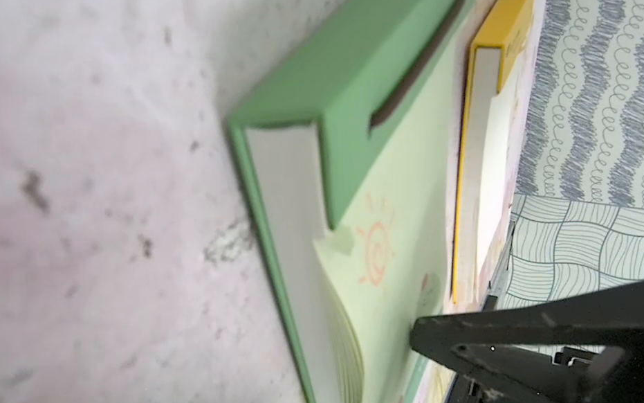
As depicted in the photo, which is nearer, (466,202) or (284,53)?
(284,53)

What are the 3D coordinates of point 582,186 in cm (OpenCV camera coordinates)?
(34.5, -1.3, 65.3)

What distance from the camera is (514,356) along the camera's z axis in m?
0.17

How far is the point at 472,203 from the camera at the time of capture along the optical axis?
0.26 meters

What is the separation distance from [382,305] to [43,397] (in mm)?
86

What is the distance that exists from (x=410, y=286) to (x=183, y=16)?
10.7cm

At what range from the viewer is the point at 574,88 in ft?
2.08

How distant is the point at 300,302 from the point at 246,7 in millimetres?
49

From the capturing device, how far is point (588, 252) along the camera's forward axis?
0.67m

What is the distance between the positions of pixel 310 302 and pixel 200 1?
0.170 feet

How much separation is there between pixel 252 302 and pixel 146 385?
2.7cm

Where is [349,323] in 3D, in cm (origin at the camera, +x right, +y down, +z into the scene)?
(0.6, 2.5, 9.8)

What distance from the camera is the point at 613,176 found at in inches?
25.05

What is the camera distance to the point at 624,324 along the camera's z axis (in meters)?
0.13

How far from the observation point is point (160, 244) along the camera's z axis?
0.06 m

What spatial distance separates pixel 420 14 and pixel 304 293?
0.172ft

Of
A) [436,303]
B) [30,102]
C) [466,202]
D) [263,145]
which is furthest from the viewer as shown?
[466,202]

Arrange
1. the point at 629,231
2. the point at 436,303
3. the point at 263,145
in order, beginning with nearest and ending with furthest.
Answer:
the point at 263,145 < the point at 436,303 < the point at 629,231

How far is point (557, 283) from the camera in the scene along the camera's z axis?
0.69 m

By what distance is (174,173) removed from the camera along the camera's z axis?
0.06 metres

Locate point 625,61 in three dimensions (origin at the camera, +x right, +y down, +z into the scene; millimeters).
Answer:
(359, -150, 605)

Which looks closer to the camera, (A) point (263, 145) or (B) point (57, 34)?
(B) point (57, 34)

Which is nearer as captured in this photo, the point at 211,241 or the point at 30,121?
the point at 30,121
